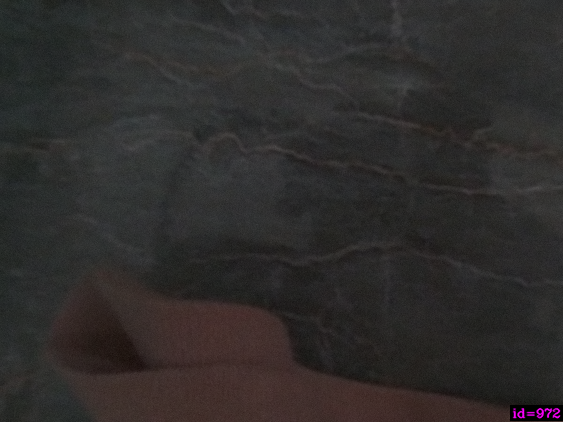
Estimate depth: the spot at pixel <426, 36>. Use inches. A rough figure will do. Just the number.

4

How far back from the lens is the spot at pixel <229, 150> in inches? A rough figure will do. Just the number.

4

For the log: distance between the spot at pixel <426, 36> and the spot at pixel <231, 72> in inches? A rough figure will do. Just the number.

1

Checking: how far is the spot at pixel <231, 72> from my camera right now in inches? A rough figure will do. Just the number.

4

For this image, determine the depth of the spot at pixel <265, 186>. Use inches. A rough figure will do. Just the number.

4

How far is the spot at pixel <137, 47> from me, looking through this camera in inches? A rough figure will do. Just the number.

4

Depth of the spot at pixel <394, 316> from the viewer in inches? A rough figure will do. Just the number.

4

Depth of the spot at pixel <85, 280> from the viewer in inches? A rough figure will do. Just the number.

4

